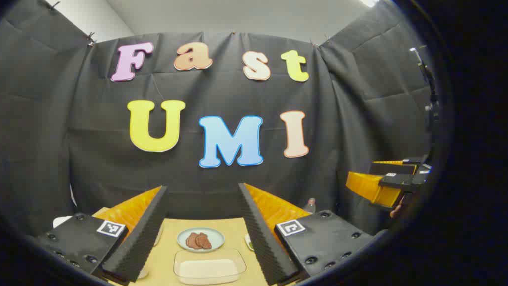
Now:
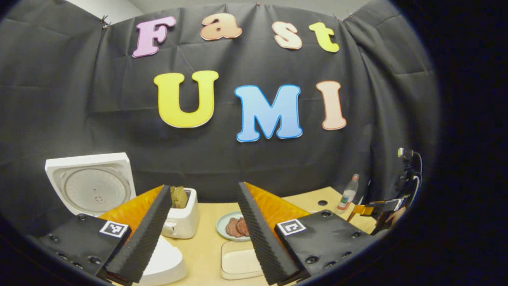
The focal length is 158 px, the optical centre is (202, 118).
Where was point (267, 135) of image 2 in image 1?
[228, 162]
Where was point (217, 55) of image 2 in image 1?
[186, 85]
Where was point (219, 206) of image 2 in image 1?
[182, 222]
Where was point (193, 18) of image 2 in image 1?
[170, 45]
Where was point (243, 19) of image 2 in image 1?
[216, 49]
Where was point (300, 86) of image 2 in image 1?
[262, 117]
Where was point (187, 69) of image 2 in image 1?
[158, 98]
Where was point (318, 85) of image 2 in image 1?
[282, 116]
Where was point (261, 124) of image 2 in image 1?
[223, 152]
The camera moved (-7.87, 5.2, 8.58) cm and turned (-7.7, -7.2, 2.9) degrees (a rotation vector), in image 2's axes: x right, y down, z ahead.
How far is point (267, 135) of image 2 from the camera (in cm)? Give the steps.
In image 1: (228, 162)
Lens distortion: too large to triangulate
Depth: about 77.5 cm
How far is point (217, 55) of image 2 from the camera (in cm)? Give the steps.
In image 1: (186, 85)
Lens distortion: too large to triangulate
Depth: about 82.9 cm
